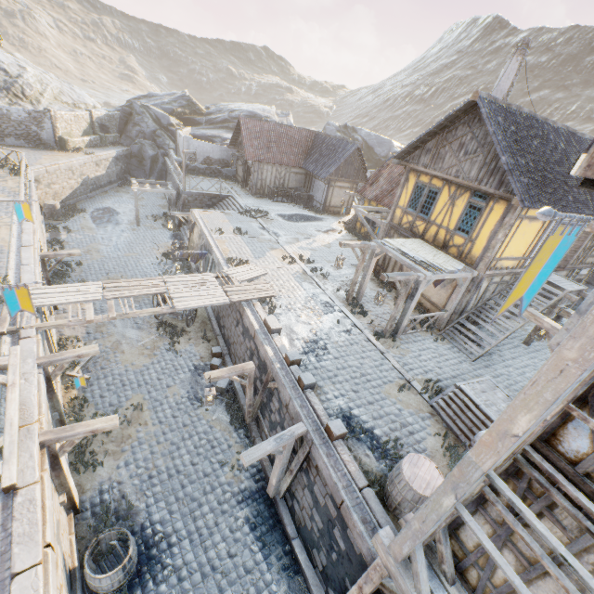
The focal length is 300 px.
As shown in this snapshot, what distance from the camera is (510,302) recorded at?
1391mm

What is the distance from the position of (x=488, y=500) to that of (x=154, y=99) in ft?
168

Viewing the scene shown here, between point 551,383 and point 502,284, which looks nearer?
point 551,383

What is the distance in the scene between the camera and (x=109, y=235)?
22.3 metres

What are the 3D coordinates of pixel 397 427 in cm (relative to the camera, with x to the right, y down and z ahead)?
(289, 374, 852)

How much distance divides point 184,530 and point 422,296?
13.1m

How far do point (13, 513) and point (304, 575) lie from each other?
6.60 meters

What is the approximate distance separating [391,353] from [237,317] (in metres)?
6.63

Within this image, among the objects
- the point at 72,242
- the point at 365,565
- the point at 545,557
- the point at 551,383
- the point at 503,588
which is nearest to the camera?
the point at 551,383

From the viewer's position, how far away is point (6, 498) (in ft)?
17.9

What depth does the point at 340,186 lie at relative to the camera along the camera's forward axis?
26062 millimetres

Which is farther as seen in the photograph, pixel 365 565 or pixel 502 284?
pixel 502 284

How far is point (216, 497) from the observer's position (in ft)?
29.7

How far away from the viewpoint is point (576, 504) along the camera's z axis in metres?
3.51

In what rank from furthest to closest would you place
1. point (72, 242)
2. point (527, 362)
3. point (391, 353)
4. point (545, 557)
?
1. point (72, 242)
2. point (527, 362)
3. point (391, 353)
4. point (545, 557)

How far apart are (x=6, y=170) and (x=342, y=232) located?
77.7ft

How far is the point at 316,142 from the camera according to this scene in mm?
28531

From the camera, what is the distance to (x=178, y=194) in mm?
26734

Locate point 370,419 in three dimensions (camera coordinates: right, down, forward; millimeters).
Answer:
(2127, 3545, 8562)

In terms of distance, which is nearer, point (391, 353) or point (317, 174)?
point (391, 353)

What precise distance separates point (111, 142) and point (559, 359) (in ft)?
142

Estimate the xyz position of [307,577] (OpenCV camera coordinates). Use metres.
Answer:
(0.27, 7.07, 7.48)

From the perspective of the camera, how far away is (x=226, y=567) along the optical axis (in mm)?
7680
